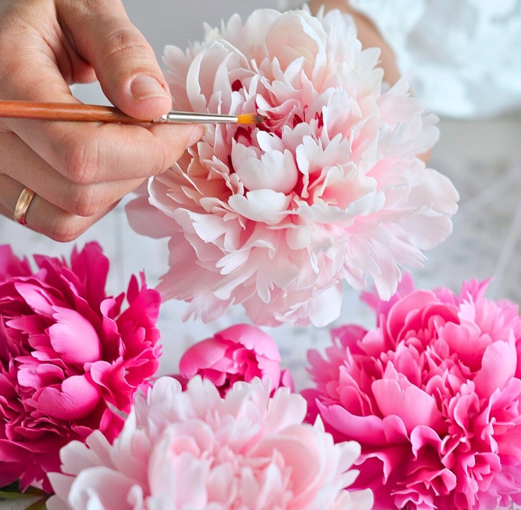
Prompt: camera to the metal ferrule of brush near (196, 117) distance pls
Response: 38.4 cm

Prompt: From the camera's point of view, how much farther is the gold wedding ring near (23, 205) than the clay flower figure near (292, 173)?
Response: 6.5 cm

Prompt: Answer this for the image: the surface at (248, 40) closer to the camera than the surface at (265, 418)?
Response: No

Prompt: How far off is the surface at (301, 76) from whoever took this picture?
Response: 39.1 cm

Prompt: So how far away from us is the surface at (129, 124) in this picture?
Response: 39.2 cm

